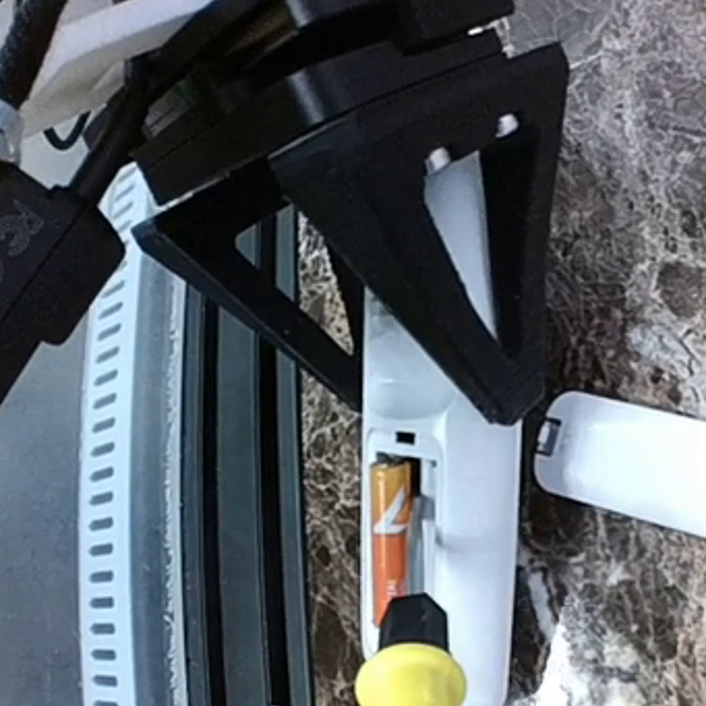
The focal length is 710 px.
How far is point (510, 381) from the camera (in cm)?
14.9
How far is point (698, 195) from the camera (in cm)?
17.8
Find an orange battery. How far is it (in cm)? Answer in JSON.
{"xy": [392, 477], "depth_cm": 16.6}
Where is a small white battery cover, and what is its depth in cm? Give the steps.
Location: (667, 468)
Edge pixels: (644, 519), (672, 415)
Size in pixels = √((672 − 644)² + (519 − 415)²) = 108 px
Physical size ≈ 2.7 cm
Depth = focal length × physical size / size in pixels = 710 × 2.7 / 108 = 17.8 cm
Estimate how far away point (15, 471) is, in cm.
32.7
